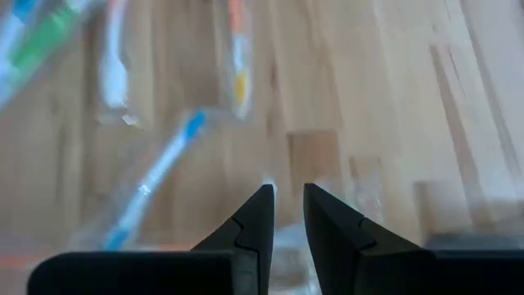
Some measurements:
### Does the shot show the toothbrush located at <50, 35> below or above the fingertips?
The toothbrush located at <50, 35> appears above the fingertips in the shot.

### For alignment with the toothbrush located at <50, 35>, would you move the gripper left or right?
Looks like left.

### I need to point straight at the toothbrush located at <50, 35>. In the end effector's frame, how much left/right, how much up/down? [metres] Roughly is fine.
Move the gripper 0.15 m left and 0.06 m up.

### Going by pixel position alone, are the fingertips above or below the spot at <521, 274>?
In the photo, the fingertips are above the spot at <521, 274>.

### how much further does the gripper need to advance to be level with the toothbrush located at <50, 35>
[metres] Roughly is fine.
Close to 0.09 m.

